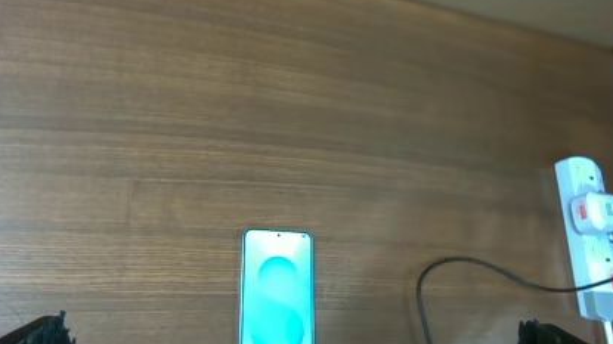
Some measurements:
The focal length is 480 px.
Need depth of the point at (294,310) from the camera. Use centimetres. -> About 45.5 cm.
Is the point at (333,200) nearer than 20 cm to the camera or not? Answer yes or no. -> no
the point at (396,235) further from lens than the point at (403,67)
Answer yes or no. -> no
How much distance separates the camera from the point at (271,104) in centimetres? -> The camera is 52.4 cm from the point at (271,104).
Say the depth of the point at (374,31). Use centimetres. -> That's 61.0 cm.
